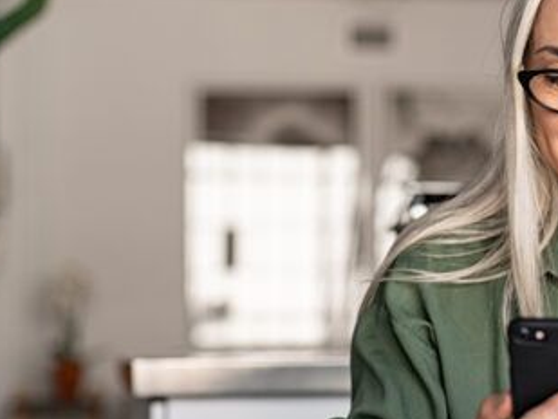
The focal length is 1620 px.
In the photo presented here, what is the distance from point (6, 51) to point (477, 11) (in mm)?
2772

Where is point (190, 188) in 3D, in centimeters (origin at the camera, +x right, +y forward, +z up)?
(-52, 964, 12)

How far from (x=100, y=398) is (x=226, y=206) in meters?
1.36

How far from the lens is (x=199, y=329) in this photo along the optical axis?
964cm

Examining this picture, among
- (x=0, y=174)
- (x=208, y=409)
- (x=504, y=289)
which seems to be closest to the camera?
(x=504, y=289)

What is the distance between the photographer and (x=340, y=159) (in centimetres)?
971

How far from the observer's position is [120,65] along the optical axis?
31.4 feet

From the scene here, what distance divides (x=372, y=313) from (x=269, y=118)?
25.6 ft

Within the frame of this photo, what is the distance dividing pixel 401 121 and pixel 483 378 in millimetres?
7941

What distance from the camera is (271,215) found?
31.9 ft

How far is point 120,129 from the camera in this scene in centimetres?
959

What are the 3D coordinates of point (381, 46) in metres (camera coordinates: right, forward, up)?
(0.61, 9.66, 0.97)

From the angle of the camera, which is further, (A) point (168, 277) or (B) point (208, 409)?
(A) point (168, 277)

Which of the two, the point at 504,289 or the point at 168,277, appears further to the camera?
the point at 168,277

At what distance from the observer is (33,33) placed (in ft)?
30.7

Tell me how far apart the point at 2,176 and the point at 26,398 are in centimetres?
124

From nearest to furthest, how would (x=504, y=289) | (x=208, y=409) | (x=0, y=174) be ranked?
(x=504, y=289) → (x=208, y=409) → (x=0, y=174)

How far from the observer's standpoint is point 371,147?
967 cm

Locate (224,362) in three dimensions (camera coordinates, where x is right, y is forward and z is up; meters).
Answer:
(-0.10, 3.02, -0.28)

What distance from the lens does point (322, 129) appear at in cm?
967

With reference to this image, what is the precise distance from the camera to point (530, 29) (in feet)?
6.01

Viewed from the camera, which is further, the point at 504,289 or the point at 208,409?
the point at 208,409

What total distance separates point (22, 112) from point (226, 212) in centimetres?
130
